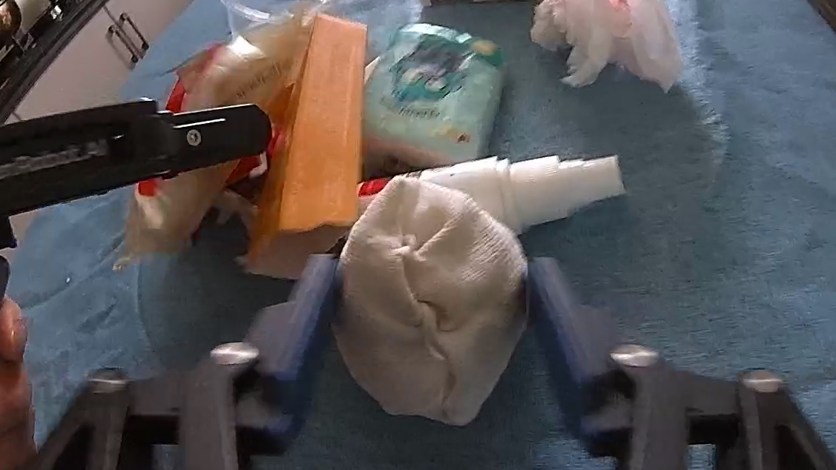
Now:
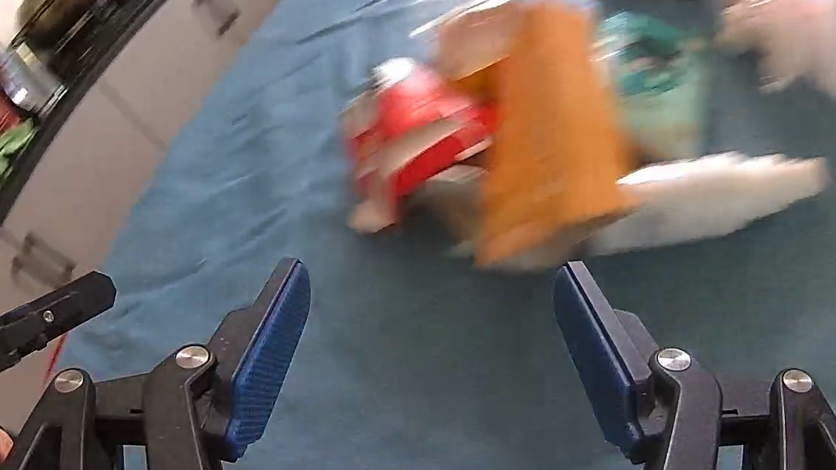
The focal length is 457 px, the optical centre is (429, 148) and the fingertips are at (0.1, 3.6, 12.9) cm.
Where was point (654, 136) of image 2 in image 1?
[425, 141]
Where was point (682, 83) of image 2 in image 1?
[461, 86]
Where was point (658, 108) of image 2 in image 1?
[433, 113]
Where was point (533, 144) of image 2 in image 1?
[283, 158]
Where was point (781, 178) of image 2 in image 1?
[565, 178]
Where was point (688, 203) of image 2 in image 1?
[436, 211]
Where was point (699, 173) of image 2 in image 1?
[453, 179]
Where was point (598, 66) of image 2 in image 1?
[380, 76]
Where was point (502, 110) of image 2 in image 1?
[281, 127]
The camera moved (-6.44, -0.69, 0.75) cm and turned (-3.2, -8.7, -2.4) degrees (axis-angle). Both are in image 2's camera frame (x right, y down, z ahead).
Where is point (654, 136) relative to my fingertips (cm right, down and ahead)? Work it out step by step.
Match in image 1: (425, 141)
Lens distortion: too large to triangulate
Estimated depth ≈ 16.4 cm
Right of the camera ≈ 8.8 cm
Down from the camera ≈ -0.5 cm
From the fingertips = (right, down, depth) - fingertips = (8.8, -0.5, 16.4) - (0.1, 3.6, 12.9) = (8.7, -4.1, 3.5) cm
Is that point where the fingertips would close? no
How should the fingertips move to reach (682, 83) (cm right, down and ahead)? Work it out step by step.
Match in image 1: (461, 86)
Lens distortion: too large to triangulate
Estimated depth ≈ 17.2 cm
Right of the camera ≈ 10.8 cm
Down from the camera ≈ -2.8 cm
From the fingertips = (right, down, depth) - fingertips = (10.8, -2.8, 17.2) - (0.1, 3.6, 12.9) = (10.7, -6.4, 4.3) cm
Is that point where the fingertips would close? no
